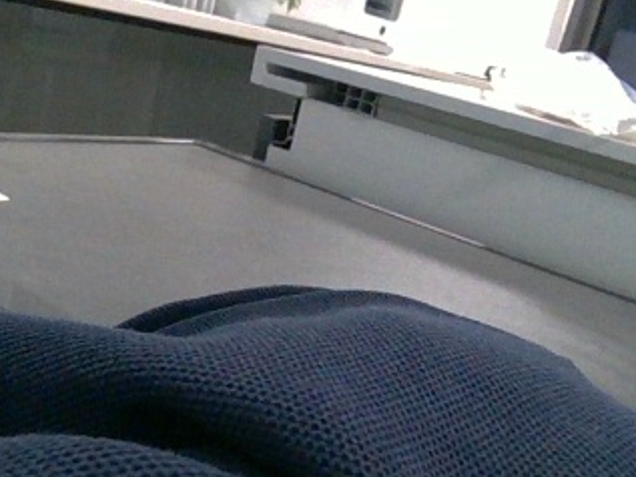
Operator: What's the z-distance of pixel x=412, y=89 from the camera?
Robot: 81.8 cm
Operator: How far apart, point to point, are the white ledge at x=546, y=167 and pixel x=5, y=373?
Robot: 73.7 cm
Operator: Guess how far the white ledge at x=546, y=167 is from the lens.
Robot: 77.0 cm
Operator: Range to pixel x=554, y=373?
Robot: 8.3 cm
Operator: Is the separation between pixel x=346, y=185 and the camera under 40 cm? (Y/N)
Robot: N
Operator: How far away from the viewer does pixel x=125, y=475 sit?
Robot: 6.3 cm
